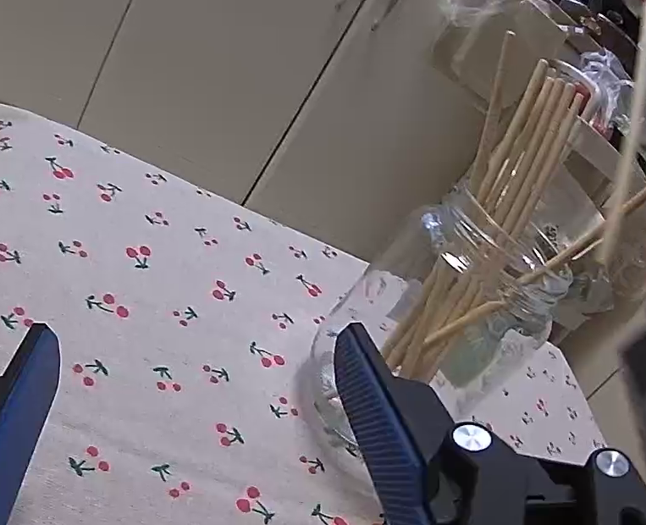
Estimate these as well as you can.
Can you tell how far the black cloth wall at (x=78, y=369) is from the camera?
I don't see a black cloth wall.
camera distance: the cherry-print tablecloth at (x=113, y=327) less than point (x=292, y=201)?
yes
